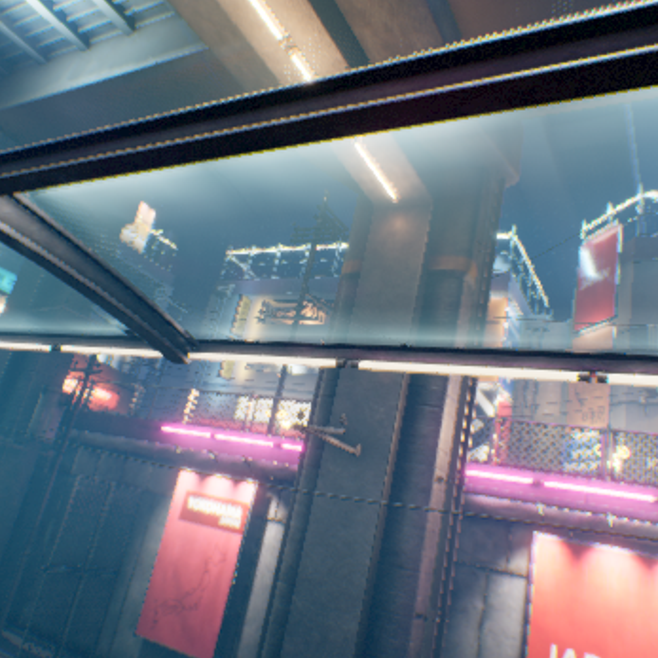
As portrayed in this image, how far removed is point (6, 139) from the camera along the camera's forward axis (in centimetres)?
1805

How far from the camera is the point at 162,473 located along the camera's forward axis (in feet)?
60.4

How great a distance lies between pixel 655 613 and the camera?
10905 millimetres

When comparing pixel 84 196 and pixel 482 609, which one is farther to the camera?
pixel 84 196

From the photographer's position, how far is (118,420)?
2071cm

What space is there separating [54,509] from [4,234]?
1738cm

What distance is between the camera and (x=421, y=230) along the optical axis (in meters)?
13.9

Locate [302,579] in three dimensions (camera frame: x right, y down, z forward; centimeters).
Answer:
(-53, 497, 1211)

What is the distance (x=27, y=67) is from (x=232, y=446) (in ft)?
40.8

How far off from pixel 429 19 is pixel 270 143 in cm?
807

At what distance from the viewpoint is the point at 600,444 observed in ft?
45.1

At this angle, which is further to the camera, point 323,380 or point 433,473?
point 323,380

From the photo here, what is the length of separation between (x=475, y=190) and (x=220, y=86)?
6396 millimetres

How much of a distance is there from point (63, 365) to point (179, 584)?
350 inches

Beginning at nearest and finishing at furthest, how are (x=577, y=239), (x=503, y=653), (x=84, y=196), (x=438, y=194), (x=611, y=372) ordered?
(x=611, y=372), (x=503, y=653), (x=438, y=194), (x=84, y=196), (x=577, y=239)

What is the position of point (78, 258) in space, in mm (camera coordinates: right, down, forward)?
(-2507, -704, 6039)

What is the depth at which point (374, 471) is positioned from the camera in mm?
12239

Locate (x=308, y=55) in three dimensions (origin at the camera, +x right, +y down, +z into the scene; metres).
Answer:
(-0.37, -4.77, 10.54)

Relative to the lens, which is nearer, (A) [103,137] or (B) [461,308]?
(A) [103,137]

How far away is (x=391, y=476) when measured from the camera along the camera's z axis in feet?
40.6

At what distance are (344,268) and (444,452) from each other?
5.14m

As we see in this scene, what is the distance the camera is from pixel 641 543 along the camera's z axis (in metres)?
11.9

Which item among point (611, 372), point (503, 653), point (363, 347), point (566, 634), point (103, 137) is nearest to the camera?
point (103, 137)
